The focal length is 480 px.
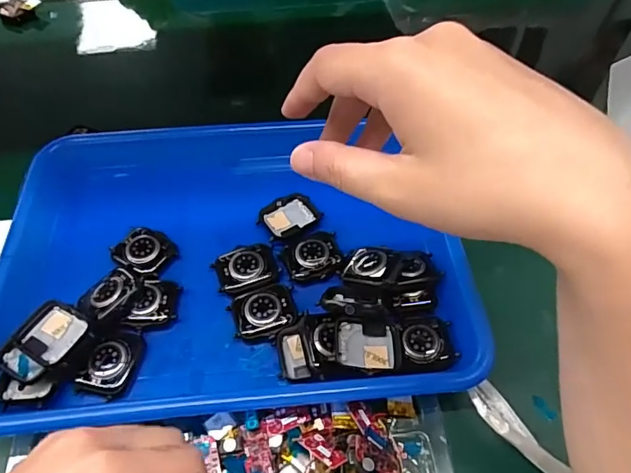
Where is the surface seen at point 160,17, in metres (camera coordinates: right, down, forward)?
(-0.302, -0.427, 0.932)

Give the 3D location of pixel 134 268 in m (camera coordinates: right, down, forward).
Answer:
(-0.130, 0.023, 0.343)

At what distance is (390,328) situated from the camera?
12.25 inches

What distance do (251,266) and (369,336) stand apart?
0.324 feet

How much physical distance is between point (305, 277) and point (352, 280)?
0.034 meters

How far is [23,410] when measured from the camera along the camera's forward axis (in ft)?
0.943

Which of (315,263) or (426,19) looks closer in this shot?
(315,263)

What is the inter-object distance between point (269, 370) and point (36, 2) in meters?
0.624

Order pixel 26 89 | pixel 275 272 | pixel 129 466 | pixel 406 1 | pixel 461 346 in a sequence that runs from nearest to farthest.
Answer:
pixel 129 466, pixel 461 346, pixel 275 272, pixel 406 1, pixel 26 89

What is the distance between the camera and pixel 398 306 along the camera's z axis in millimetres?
329

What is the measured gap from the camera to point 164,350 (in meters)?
0.316

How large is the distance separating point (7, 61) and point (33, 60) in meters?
0.075

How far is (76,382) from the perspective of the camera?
0.297 m

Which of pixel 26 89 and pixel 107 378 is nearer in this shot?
pixel 107 378

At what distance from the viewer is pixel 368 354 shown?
304 millimetres

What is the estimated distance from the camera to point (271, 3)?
102.6cm

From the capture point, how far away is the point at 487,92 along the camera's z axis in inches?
6.17

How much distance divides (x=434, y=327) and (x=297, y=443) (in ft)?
0.377

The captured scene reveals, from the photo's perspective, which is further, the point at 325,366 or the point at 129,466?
the point at 325,366

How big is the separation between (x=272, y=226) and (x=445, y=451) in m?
0.198

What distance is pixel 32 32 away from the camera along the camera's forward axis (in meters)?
0.641

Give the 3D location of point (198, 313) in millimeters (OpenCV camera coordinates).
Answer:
(-81, 53, 332)

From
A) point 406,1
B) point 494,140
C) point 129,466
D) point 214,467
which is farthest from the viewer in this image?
point 406,1
